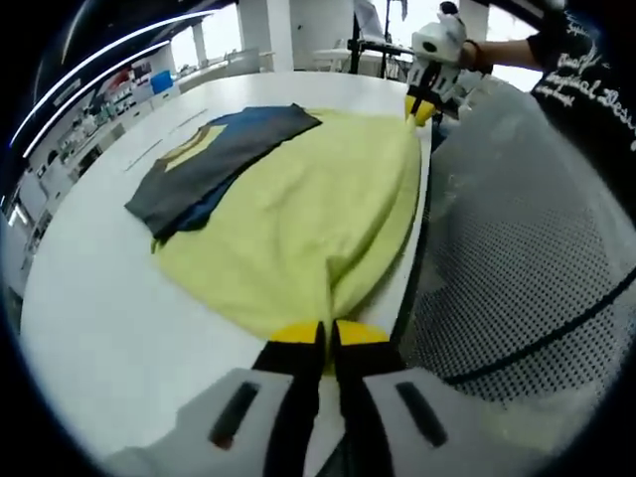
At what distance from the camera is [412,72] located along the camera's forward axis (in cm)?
23.9

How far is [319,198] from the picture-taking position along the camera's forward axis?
201 millimetres

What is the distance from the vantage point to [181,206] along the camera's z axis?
201mm

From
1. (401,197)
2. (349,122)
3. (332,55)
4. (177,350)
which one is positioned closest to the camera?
(177,350)

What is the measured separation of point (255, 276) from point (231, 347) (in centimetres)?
5.8

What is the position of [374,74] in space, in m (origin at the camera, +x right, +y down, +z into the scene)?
(0.618, -2.040, 2.058)

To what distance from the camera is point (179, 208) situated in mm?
199

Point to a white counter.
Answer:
(89,298)

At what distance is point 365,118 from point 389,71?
228.6cm

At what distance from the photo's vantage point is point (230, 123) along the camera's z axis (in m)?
0.337

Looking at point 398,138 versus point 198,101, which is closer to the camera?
point 398,138

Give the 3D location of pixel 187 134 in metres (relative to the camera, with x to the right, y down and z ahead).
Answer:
(-0.310, -0.221, 0.355)

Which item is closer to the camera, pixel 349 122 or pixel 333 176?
pixel 333 176

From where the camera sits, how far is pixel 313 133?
290 millimetres

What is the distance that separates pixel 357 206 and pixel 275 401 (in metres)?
0.167

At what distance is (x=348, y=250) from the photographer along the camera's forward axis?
0.151m

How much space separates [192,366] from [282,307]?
0.091m

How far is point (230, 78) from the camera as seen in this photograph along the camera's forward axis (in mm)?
767
